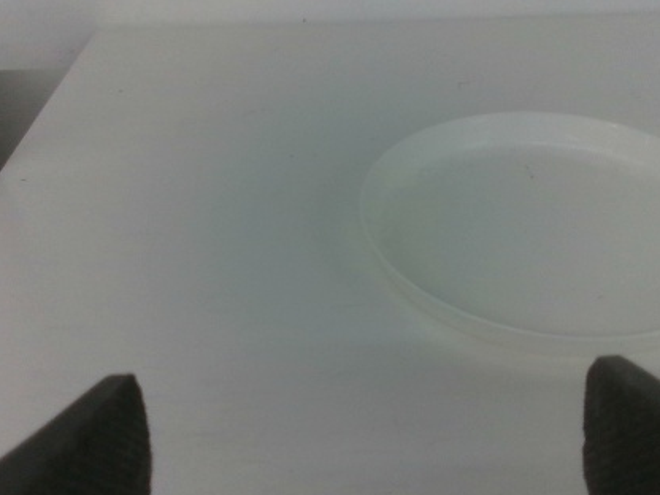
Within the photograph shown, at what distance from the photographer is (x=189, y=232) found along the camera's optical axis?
382 mm

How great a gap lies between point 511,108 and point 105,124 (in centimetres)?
27.0

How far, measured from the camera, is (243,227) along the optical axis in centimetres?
38.4

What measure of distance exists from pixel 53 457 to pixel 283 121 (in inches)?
15.80

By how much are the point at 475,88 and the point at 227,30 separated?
0.744 feet

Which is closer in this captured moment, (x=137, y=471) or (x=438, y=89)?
(x=137, y=471)

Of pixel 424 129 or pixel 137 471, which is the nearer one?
pixel 137 471

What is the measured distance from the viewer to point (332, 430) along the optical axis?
0.276m

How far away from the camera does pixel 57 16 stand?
615 mm

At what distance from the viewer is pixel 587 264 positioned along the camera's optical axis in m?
0.345

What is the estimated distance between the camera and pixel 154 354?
1.029 ft

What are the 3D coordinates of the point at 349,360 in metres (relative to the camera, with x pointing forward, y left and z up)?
(0.305, -0.008, -0.048)

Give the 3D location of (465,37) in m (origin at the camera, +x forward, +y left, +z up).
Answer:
(0.577, -0.110, 0.170)

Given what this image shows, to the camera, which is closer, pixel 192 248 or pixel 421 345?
pixel 421 345

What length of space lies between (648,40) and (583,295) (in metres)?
0.322

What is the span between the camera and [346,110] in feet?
1.590

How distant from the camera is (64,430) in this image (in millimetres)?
97
